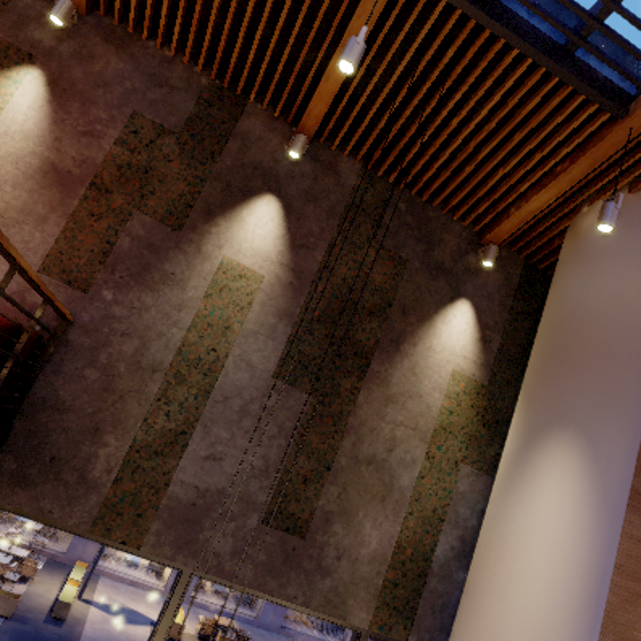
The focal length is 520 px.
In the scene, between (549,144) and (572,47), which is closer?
(572,47)

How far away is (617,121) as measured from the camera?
16.5 ft

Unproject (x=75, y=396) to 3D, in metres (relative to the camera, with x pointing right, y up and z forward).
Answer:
(-2.33, -0.73, 4.91)

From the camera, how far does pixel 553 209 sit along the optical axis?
20.6 feet

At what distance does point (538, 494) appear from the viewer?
15.6ft

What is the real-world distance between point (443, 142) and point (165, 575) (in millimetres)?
21949

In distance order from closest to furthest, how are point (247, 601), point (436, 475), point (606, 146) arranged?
point (606, 146), point (436, 475), point (247, 601)

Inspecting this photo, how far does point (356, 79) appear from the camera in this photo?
542 centimetres

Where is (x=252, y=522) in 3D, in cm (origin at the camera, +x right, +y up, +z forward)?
(-69, -205, 521)

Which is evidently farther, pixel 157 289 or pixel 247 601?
pixel 247 601

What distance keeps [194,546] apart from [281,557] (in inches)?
35.0

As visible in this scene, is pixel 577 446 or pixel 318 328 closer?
pixel 577 446

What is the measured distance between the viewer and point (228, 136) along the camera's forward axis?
5826mm

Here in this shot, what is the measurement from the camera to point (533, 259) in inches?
266

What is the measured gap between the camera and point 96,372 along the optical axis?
500cm

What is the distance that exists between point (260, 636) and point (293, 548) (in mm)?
17780

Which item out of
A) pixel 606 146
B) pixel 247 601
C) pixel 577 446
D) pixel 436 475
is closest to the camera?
pixel 577 446

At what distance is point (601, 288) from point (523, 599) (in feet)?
10.2

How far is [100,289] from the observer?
5.14 m

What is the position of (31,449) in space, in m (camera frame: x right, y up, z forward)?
(-2.64, -1.19, 4.72)

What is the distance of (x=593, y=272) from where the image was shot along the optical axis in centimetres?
543

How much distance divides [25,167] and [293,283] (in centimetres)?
289

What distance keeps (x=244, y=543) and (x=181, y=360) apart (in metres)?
1.94
